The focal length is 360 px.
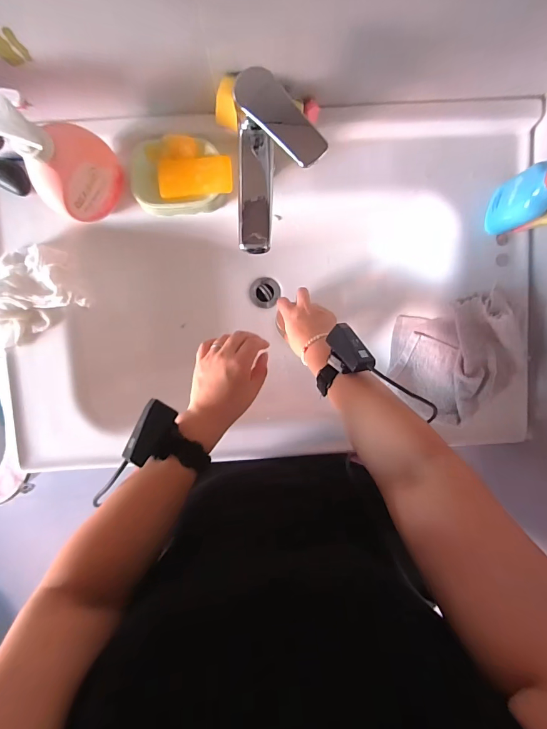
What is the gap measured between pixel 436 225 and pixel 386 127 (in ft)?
0.555

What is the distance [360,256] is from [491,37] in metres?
0.320

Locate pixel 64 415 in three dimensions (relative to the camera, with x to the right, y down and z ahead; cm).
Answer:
(-32.9, 8.0, 56.8)

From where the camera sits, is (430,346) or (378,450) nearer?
(378,450)

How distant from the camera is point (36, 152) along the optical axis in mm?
368

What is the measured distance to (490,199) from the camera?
548 mm

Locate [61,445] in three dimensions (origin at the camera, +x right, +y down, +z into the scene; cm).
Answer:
(-34.0, 13.0, 57.9)

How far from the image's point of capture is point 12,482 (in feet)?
3.365

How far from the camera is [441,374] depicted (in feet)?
1.907

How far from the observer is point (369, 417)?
1.425ft

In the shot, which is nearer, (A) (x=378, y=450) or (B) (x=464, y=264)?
(A) (x=378, y=450)

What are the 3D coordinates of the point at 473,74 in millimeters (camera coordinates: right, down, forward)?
(278, -405, 503)

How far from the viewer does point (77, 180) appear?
430 millimetres

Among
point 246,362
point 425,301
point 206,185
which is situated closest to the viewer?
point 246,362

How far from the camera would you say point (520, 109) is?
528 mm

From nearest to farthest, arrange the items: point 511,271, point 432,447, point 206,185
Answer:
point 432,447 → point 206,185 → point 511,271

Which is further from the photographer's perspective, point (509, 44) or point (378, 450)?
point (509, 44)

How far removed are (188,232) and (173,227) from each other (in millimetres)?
27

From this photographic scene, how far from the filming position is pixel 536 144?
540 millimetres

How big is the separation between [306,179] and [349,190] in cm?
7.6

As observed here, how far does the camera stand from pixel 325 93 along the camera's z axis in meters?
0.475

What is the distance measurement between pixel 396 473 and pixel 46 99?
613 millimetres

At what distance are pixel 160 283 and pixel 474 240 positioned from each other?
52.4 centimetres
